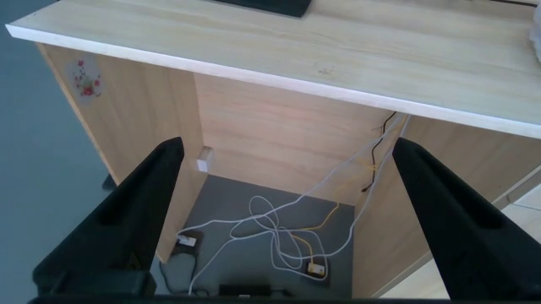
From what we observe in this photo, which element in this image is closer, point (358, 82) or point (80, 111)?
point (358, 82)

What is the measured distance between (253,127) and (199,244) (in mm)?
546

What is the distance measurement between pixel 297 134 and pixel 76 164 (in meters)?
1.144

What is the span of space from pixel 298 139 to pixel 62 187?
1.161m

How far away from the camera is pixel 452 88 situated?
384 mm

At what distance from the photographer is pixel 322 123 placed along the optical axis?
0.995 meters

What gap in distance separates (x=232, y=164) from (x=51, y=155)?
965 mm

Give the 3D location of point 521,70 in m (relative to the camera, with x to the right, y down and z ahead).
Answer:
(0.380, -0.137, 0.435)

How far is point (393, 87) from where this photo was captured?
37.2 centimetres

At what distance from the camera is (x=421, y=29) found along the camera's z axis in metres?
0.505

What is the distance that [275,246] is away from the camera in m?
1.189

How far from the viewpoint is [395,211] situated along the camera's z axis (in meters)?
0.868

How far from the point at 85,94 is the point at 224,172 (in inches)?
32.44

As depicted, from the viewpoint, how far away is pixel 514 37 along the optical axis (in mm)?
511

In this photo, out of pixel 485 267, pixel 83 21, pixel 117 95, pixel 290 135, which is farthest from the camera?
pixel 290 135

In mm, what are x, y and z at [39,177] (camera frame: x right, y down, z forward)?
(-1157, 93, 1332)

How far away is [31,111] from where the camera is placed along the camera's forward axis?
154.0 cm

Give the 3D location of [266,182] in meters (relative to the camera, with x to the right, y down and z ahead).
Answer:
(-0.043, 0.116, 1.319)

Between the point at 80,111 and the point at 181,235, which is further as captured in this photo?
the point at 181,235

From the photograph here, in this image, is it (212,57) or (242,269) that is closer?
(212,57)

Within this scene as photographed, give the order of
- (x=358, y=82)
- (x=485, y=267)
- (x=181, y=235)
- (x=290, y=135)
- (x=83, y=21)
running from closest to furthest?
(x=485, y=267) < (x=358, y=82) < (x=83, y=21) < (x=290, y=135) < (x=181, y=235)

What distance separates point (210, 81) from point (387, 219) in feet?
2.467

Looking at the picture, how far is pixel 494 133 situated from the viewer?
51.6 cm
